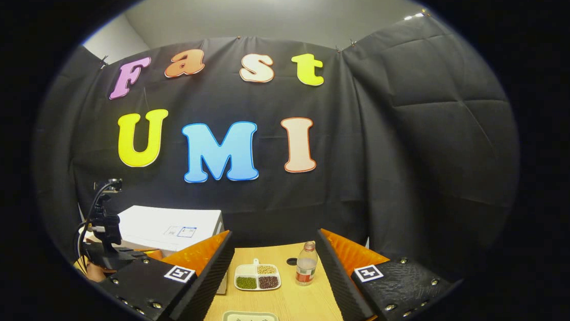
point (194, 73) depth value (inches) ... 25.3
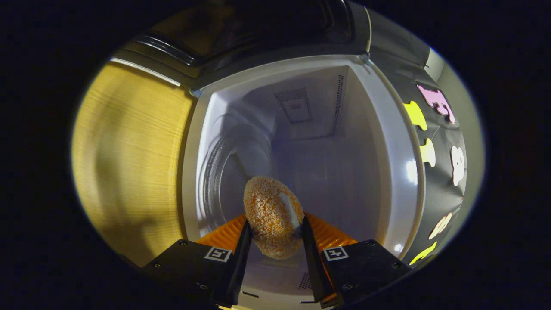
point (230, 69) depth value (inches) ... 4.8
